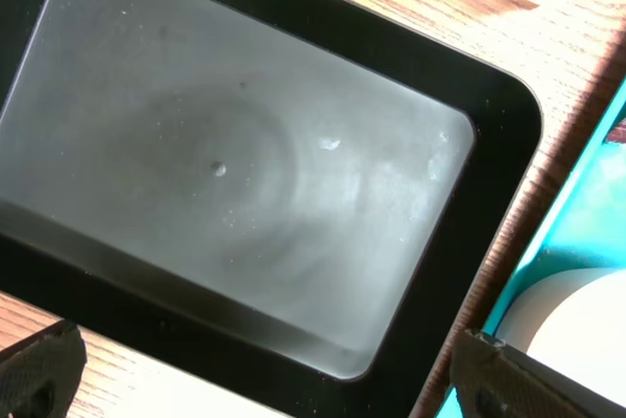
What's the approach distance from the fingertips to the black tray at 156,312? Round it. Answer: 0.10 m
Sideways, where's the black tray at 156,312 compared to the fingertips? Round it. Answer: left 0.06 m
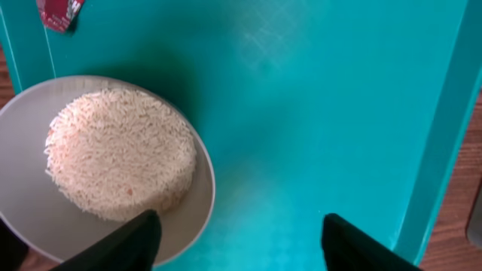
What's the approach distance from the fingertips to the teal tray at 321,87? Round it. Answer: 0.10 m
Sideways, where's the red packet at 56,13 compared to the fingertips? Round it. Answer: left 0.11 m
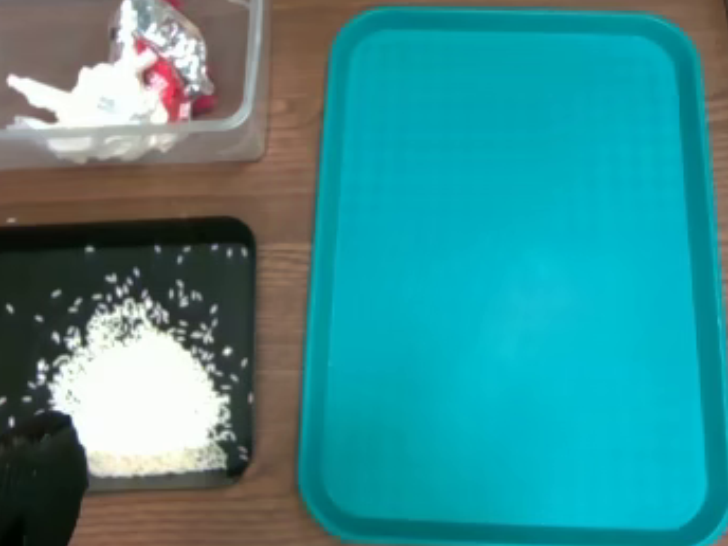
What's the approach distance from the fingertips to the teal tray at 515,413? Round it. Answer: 0.31 m
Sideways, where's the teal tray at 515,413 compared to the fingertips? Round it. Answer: right 0.08 m
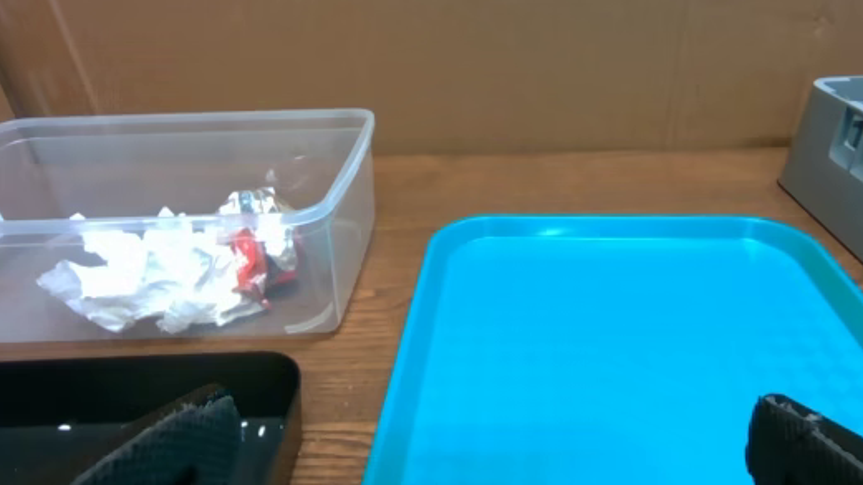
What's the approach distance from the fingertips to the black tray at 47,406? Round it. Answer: 0.15 m
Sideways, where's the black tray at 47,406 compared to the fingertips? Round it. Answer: left 0.25 m
